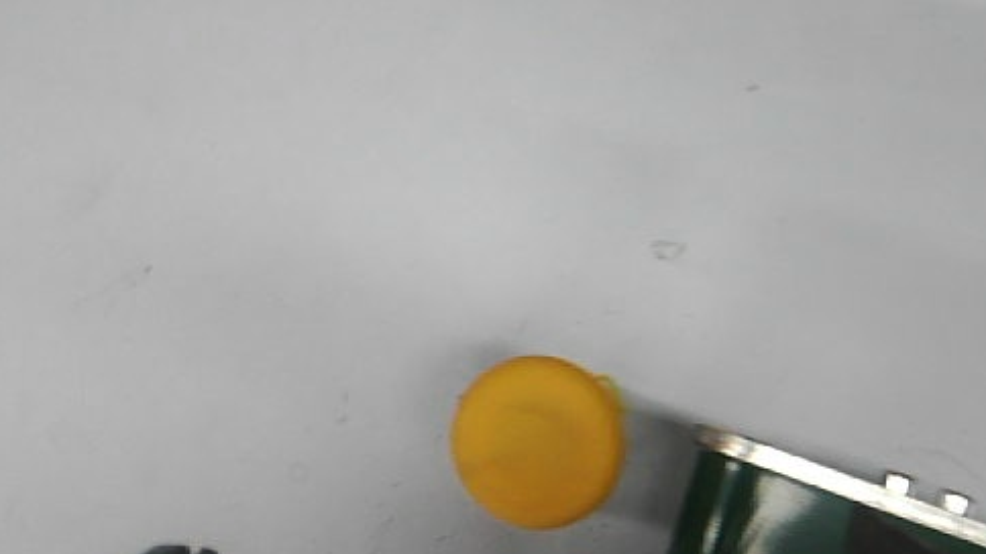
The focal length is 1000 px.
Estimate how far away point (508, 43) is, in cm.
29.8
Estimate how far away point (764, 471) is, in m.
0.222
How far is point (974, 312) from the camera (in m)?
0.294
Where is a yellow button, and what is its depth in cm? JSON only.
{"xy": [538, 422], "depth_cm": 21.9}
